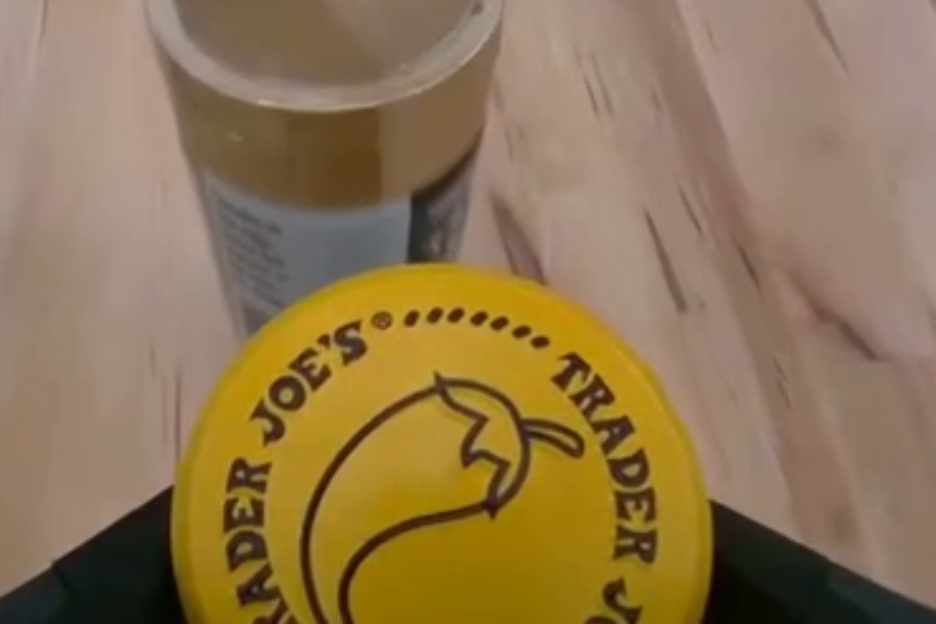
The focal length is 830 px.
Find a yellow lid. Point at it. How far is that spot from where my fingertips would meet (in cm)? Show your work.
Where the fingertips would meet: pixel (422, 502), depth ≈ 11.0 cm
Yellow lid: pixel (445, 516), depth ≈ 7.0 cm
Ahead = object depth - fingertip depth = 7.0 - 11.0 = -4.0 cm
Right of the fingertips ≈ -0.2 cm
Down from the fingertips ≈ -0.6 cm
Distance = √(ahead² + right² + down²) = √((-4.0)² + (-0.2)² + (-0.6)²) = 4.0 cm
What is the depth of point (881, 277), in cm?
23.6
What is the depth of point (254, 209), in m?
0.142
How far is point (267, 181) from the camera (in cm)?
13.5
